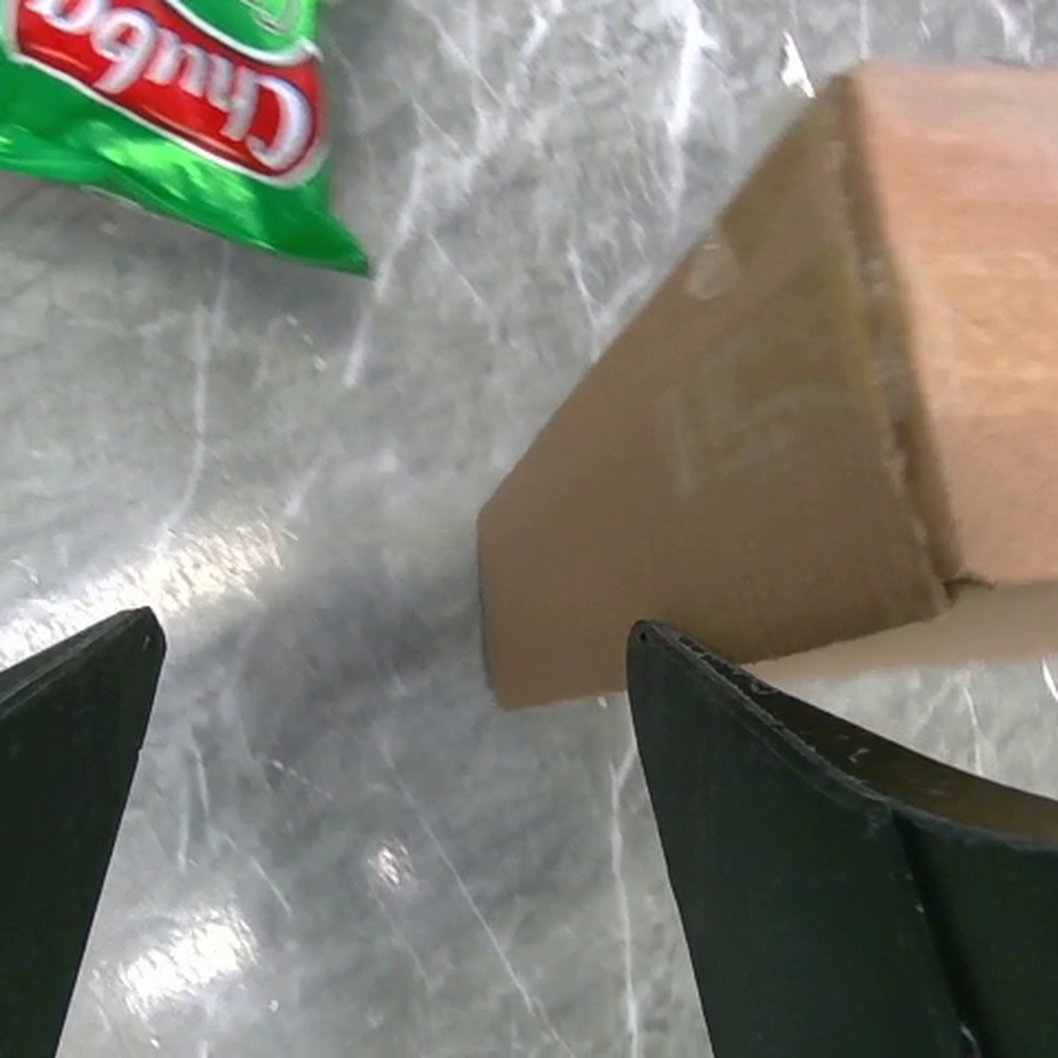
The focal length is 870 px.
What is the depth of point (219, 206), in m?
0.197
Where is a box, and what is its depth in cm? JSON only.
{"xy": [862, 413], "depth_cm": 9.4}
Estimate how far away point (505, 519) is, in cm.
23.5
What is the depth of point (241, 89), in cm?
18.6
